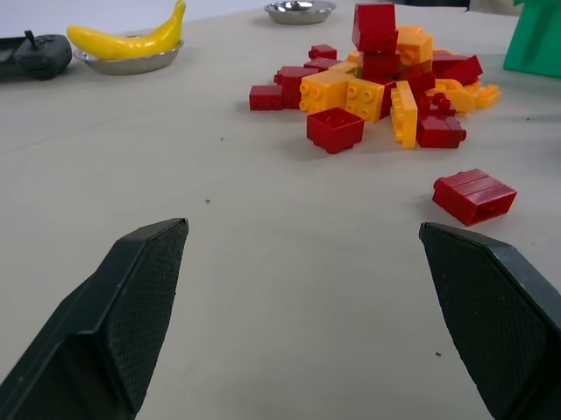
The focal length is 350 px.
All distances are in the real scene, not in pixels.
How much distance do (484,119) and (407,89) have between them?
8.5 centimetres

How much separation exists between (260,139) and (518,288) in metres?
0.261

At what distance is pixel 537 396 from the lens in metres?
0.059

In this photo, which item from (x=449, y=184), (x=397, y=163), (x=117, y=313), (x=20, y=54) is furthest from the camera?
(x=20, y=54)

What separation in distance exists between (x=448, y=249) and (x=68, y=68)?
59.2 centimetres

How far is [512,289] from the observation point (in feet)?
0.210

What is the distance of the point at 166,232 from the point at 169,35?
0.462 meters

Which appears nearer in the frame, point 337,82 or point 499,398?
point 499,398

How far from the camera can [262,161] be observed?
27.6 centimetres

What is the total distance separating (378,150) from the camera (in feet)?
0.917

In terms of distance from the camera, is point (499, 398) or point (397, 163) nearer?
point (499, 398)

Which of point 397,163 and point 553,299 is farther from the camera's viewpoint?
point 397,163

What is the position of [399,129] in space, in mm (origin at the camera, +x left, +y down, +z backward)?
(-97, -67, -280)

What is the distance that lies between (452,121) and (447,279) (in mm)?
232

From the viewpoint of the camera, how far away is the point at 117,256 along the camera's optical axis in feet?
0.231

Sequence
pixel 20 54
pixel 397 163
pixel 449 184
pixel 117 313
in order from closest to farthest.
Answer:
pixel 117 313
pixel 449 184
pixel 397 163
pixel 20 54

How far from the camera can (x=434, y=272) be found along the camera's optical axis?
9.5 cm

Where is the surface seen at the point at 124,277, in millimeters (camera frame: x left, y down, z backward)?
(29, 13, -64)

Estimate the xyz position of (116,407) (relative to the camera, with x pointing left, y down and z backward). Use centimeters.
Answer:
(3.1, 3.7, -6.5)

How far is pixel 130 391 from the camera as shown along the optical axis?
65 mm

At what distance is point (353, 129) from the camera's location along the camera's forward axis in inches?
10.60

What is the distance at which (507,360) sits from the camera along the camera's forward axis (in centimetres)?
6.5

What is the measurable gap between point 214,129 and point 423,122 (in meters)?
0.182
